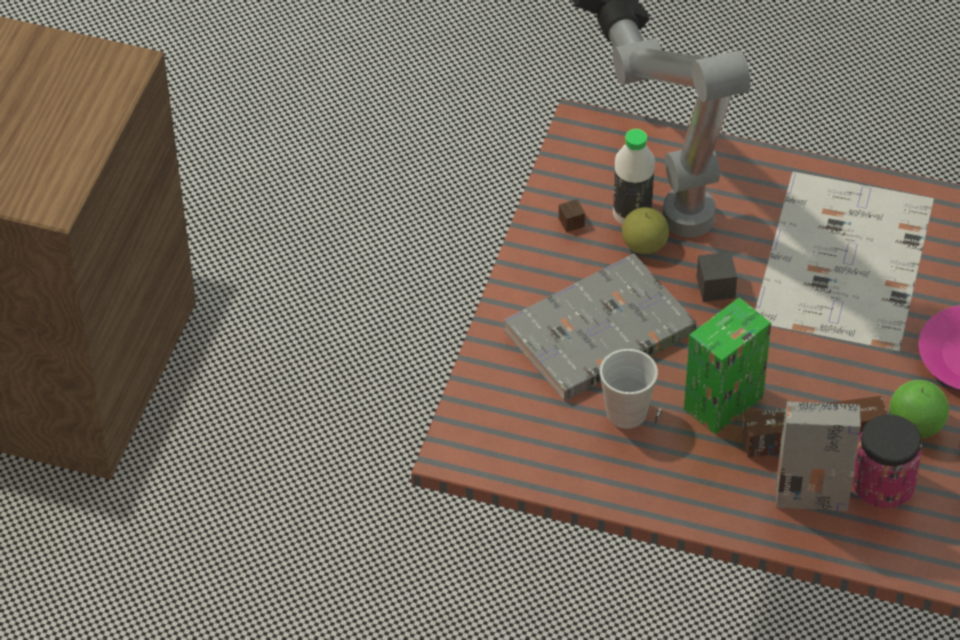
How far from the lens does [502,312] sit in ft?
13.48

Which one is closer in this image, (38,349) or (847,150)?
(38,349)

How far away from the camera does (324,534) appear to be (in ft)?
16.17

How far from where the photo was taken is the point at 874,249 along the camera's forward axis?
164.55 inches

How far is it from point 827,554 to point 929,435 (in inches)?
9.21

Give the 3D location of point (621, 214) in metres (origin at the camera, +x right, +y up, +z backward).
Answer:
(0.205, 0.153, -4.199)

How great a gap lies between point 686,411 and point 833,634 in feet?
3.09

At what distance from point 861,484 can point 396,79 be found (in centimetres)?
199.3

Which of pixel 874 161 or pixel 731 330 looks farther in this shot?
pixel 874 161

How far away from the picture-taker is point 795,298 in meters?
4.12

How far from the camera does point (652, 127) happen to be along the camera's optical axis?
14.229 feet

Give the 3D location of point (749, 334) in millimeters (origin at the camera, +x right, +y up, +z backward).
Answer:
(360, -19, -3869)

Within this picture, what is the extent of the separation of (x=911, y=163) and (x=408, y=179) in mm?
949

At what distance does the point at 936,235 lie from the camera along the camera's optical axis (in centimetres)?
419.6

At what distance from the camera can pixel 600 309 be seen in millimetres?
4081

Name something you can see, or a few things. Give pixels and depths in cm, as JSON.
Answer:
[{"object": "jar", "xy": [887, 461], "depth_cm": 380.7}, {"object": "box", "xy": [727, 365], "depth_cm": 386.3}]

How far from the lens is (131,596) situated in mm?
4851

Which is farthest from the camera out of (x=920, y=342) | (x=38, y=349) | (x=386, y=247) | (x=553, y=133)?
(x=386, y=247)
